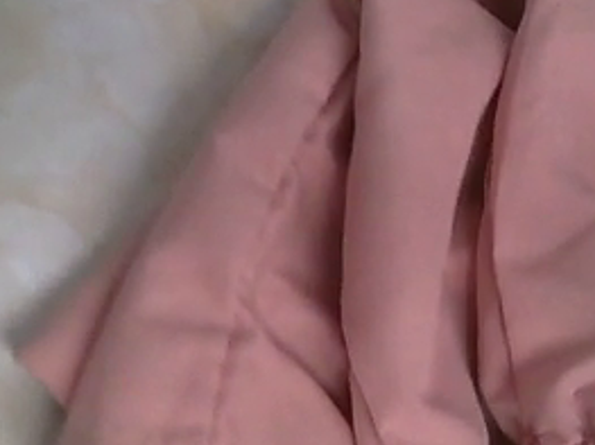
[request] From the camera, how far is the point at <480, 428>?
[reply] Its depth is about 27.5 cm.
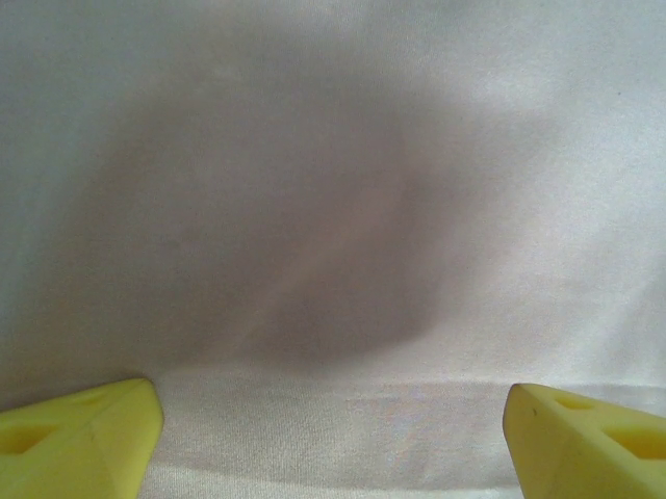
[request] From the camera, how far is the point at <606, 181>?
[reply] Its depth is about 12.1 cm.
